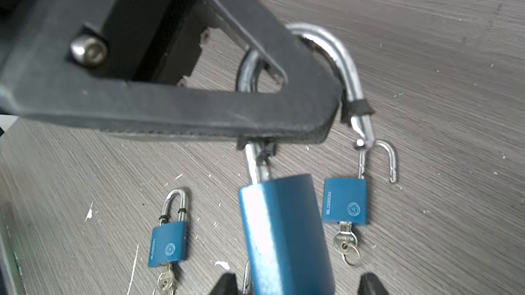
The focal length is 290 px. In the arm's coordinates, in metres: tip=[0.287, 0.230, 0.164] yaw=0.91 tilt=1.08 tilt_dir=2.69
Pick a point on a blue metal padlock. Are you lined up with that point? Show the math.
Blue metal padlock: at (284, 253)
Spot straight below the gripper: (295, 286)
Offset right in the image ≈ 0.008 m (measured in the arm's xy plane; from this camera angle, the point appears left of the landing spot)
Offset up in the image ≈ 0.005 m
Image right, in the arm's axes = (cos(yaw), sin(yaw)) = (cos(0.91), sin(0.91)) = (0.614, 0.790)
Image up, in the arm's axes = (-sin(yaw), cos(yaw)) = (-0.790, 0.614)
Move = offset right × image right + offset up × image up = 0.008 × (0.614, 0.790) + 0.005 × (-0.790, 0.614) = (0.001, 0.009) m
Target = tip + move = (0.287, 0.230) + (0.001, 0.009) = (0.288, 0.239) m
Length of the move = √(0.001² + 0.009²) = 0.009 m
Lined up (within 0.02 m)? 0.009 < 0.02, so yes
